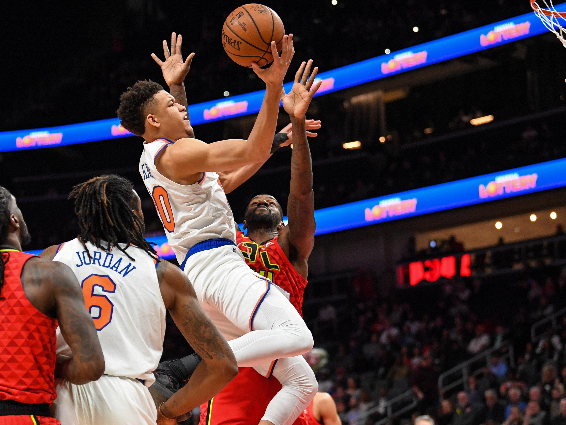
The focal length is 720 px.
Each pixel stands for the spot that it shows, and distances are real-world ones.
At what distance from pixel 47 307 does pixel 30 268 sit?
144 millimetres

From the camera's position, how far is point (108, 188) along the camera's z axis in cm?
288

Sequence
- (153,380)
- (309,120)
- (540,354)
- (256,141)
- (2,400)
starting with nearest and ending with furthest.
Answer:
(2,400), (153,380), (256,141), (309,120), (540,354)

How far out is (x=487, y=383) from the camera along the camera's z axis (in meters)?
11.6

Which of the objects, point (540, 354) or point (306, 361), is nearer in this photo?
point (306, 361)

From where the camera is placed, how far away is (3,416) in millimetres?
2348

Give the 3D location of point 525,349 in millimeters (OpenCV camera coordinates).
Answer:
(4267, 2407, 12684)

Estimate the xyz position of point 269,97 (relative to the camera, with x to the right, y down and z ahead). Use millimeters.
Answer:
(-65, -559, 3518)

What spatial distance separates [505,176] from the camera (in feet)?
49.6

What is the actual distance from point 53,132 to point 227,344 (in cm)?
2048

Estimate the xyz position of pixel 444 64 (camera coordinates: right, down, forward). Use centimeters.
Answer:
(421, -386, 1887)

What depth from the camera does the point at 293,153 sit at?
13.7ft

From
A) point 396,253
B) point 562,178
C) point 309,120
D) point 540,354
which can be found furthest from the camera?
point 396,253

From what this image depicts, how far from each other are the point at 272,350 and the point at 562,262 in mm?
13652

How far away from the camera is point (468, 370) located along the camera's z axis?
500 inches

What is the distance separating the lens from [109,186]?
2.89 m

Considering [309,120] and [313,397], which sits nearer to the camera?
[313,397]

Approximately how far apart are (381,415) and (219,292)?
940 centimetres

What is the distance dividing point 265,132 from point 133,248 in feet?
3.06

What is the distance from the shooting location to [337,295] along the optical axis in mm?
19910

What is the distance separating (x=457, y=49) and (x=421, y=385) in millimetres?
8238

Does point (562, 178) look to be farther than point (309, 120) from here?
Yes

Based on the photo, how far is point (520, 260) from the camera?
16627mm
